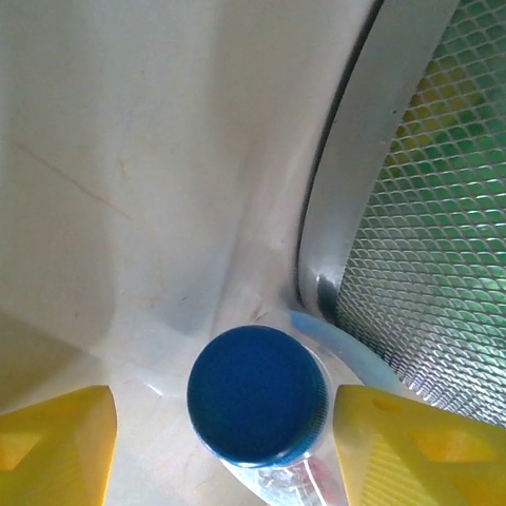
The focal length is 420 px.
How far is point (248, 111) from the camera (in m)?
0.084
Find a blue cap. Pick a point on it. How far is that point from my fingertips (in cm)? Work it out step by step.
Where the fingertips would meet: at (223, 406), depth ~ 9.4 cm
Blue cap: at (256, 385), depth ~ 8.6 cm
Forward = object depth - fingertip depth = 8.6 - 9.4 = -0.8 cm
Right of the fingertips ~ 0.7 cm
Down from the fingertips ~ -0.7 cm
Distance = sqrt(forward**2 + right**2 + down**2) = sqrt((-0.8)**2 + 0.7**2 + (-0.7)**2) = 1.3 cm
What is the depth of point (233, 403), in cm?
8.6
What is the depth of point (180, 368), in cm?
12.0
